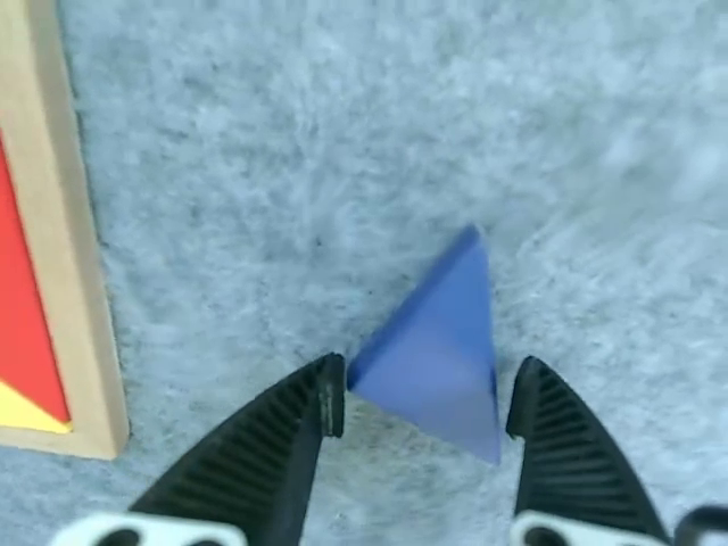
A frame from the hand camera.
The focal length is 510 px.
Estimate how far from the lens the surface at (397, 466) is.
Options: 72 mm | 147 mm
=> 147 mm
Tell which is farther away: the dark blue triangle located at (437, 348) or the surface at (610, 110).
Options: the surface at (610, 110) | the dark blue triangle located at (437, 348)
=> the dark blue triangle located at (437, 348)
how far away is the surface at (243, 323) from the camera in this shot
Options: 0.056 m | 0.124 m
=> 0.124 m
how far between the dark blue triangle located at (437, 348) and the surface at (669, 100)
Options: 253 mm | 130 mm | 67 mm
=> 67 mm
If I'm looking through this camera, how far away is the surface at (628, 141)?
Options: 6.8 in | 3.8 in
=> 3.8 in
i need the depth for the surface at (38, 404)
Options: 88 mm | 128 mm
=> 128 mm
